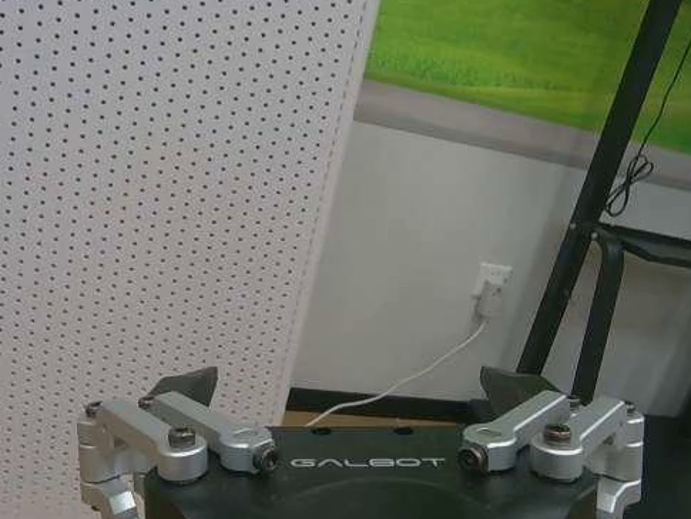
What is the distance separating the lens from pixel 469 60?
1151mm

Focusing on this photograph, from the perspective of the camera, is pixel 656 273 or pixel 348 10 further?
pixel 656 273

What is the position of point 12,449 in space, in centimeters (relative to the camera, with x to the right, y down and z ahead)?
(-41.7, 23.8, 68.4)

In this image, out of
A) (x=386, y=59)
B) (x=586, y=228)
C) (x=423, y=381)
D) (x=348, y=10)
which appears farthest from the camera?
(x=423, y=381)

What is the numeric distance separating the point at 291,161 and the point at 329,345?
732mm

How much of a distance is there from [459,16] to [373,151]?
31.4 cm

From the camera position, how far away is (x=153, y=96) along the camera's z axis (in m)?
0.58

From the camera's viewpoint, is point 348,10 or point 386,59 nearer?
point 348,10

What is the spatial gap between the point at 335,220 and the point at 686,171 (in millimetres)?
870

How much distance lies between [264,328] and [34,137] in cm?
34.1

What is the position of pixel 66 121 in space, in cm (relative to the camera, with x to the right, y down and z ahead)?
(-29.3, -14.4, 57.2)

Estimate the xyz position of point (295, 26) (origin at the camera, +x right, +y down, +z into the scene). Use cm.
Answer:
(-5.4, -25.1, 59.7)

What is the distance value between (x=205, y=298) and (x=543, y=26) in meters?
0.92

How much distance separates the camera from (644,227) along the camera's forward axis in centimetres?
140.0

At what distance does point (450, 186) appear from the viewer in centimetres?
123.9

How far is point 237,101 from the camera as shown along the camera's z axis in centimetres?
60.8

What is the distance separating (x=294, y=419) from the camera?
1270 millimetres

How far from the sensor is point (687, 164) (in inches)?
53.92

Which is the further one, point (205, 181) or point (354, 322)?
point (354, 322)

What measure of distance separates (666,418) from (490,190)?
2.879 feet

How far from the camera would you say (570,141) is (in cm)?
127.1

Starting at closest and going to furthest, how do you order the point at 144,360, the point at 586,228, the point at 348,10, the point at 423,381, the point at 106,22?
the point at 106,22 → the point at 348,10 → the point at 144,360 → the point at 586,228 → the point at 423,381

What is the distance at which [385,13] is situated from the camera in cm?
106.8
